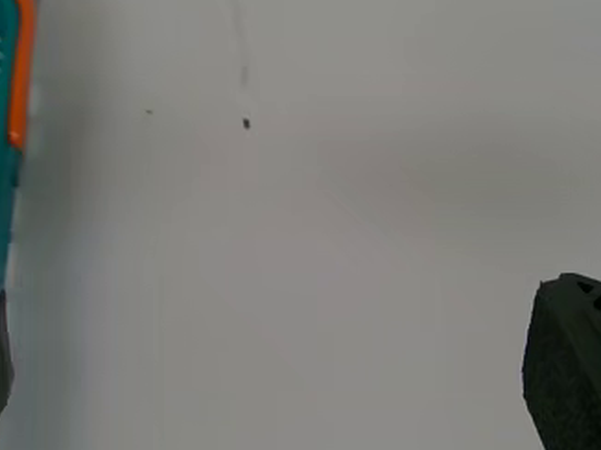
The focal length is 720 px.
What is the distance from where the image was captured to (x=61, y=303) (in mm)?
388

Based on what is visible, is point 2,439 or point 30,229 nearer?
point 2,439

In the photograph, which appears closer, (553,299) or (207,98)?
(553,299)

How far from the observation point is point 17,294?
0.388 m

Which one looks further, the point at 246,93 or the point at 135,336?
the point at 246,93

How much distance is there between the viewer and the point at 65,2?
1.490ft

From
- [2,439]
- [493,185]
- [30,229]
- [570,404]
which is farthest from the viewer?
[493,185]

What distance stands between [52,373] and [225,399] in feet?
0.298

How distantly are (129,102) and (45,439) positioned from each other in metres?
0.197

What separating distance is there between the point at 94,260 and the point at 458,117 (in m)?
0.235

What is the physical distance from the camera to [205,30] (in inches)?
17.94

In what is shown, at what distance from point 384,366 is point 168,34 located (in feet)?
0.795

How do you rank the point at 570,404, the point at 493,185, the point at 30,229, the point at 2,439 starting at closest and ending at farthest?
1. the point at 570,404
2. the point at 2,439
3. the point at 30,229
4. the point at 493,185

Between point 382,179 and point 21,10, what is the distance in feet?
0.718

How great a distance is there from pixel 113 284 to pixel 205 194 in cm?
7.3

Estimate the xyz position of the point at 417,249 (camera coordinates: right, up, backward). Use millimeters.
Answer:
(68, -15, -417)

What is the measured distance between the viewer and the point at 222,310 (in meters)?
0.395

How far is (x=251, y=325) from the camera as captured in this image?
1.291 ft

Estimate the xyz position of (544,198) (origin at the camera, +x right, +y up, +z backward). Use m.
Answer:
(0.149, 0.016, -0.436)

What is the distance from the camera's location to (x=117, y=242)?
403 millimetres

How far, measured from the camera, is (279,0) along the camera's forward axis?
1.537ft

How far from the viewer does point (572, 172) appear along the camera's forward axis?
0.444 m

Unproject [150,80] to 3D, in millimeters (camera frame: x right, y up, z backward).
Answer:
(-91, 88, -440)
